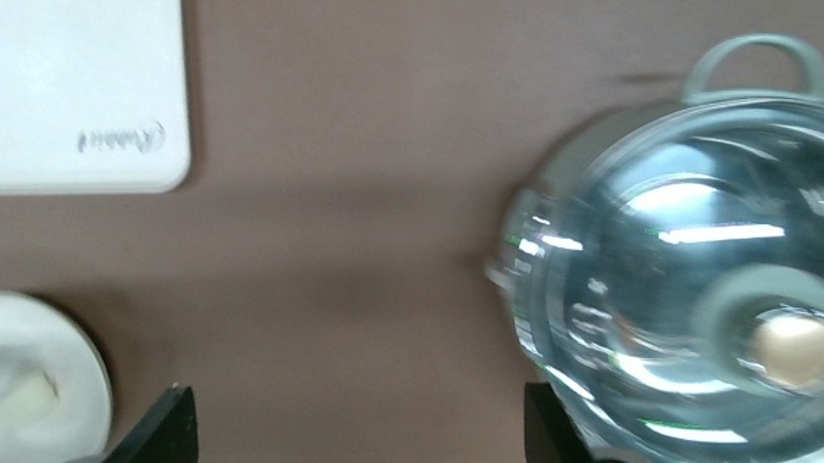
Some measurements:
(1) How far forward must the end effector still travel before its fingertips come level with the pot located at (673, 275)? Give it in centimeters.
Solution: In the pointing direction, the distance still to close between the jaws and the pot located at (673, 275) is 23.4 cm.
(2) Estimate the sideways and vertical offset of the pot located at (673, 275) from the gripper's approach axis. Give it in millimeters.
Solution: The alignment correction needed for the pot located at (673, 275) in the tool frame is 213 mm right and 28 mm down.
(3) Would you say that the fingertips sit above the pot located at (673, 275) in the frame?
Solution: No.
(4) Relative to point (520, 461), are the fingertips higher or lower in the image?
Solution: The fingertips are higher in the image.
